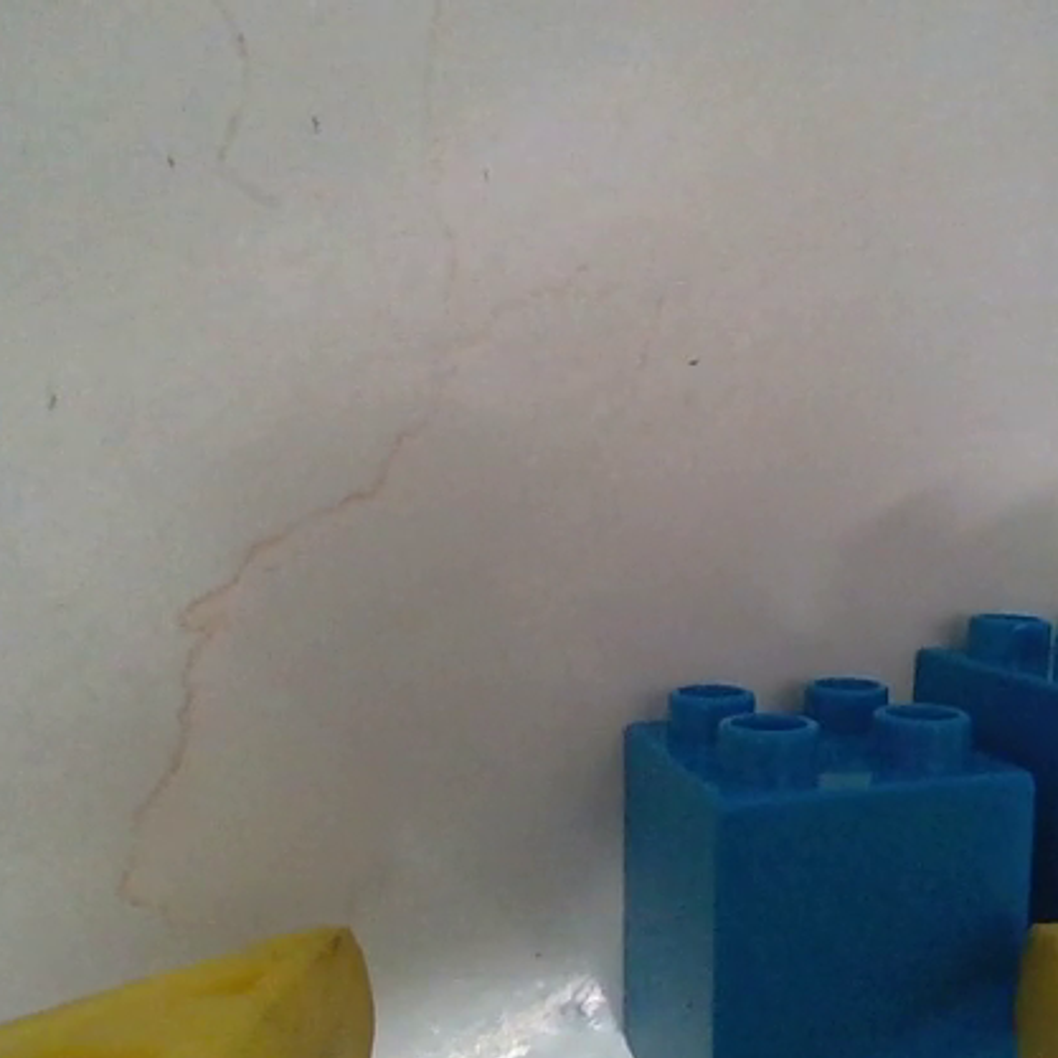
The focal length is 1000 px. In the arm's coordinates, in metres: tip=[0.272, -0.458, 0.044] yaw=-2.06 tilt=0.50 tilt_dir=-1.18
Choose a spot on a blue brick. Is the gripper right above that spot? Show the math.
Blue brick: pixel (828, 863)
Spot straight below the gripper: (690, 978)
Offset right in the picture ≈ 0.009 m
Offset up in the picture ≈ 0.013 m
Picture right, in the arm's axes = (cos(yaw), sin(yaw)) = (cos(-2.06), sin(-2.06)) = (-0.470, -0.883)
Picture up, in the arm's axes = (-sin(yaw), cos(yaw)) = (0.883, -0.470)
Move = offset right × picture right + offset up × picture up = 0.009 × (-0.470, -0.883) + 0.013 × (0.883, -0.470) = (0.007, -0.014) m
Target = tip + move = (0.272, -0.458) + (0.007, -0.014) = (0.279, -0.472) m
Length of the move = √(0.007² + (-0.014)²) = 0.016 m
Lined up (within 0.02 m)? 0.016 < 0.02, so yes
